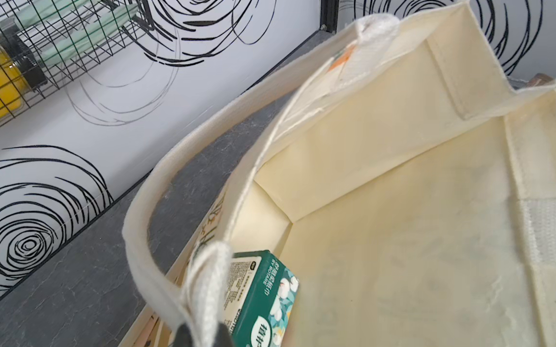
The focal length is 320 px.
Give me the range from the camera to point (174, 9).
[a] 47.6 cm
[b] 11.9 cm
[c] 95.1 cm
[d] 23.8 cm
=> [a]
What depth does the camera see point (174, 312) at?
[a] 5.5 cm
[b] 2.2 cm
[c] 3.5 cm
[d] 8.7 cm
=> [d]
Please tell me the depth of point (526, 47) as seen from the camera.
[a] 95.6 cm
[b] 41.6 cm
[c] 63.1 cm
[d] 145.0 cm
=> [c]
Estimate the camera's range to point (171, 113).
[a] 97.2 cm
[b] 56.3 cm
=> [b]
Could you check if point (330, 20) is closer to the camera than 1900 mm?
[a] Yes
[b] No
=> [a]
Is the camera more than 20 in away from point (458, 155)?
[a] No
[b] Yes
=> [a]
